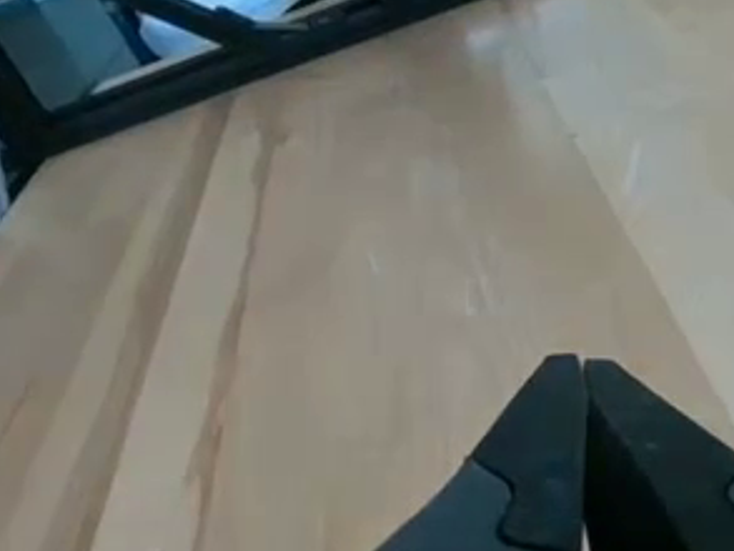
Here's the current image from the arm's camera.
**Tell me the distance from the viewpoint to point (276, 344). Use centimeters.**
approximately 38.7 centimeters

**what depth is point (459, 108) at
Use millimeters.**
approximately 518 millimeters

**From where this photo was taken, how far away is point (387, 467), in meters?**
approximately 0.295 meters

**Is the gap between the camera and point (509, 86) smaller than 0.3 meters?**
no

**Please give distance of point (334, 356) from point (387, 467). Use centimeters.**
approximately 7.7 centimeters

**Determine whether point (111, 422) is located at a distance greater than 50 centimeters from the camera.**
no

